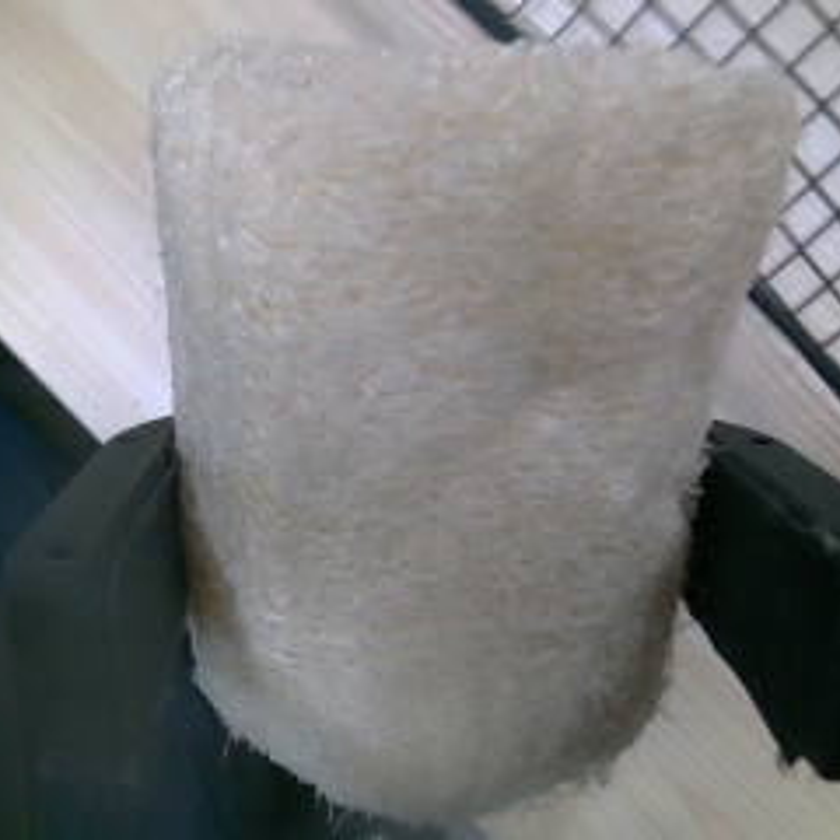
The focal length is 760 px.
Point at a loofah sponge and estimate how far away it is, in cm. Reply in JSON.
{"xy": [467, 222], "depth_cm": 5.9}
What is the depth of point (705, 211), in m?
0.060
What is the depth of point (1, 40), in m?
0.268
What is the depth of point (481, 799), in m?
0.085
